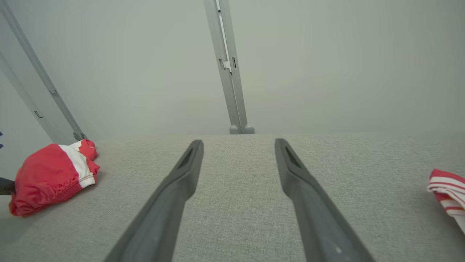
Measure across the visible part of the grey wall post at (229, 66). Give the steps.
Physical size ≈ 7.7 cm
Endpoints: (218, 69), (238, 65)
Size in the image = √((238 − 218)² + (69 − 65)²) = 20 px
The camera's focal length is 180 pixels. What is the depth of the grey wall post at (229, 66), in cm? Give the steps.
Depth = focal length × physical size ÷ size in the image = 180 × 7.7 ÷ 20 = 69.3 cm
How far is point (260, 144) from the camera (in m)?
0.368
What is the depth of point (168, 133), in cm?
88.3
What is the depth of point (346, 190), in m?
0.227
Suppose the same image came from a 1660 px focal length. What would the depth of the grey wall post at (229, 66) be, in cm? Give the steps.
Depth = focal length × physical size ÷ size in the image = 1660 × 7.7 ÷ 20 = 639.1 cm
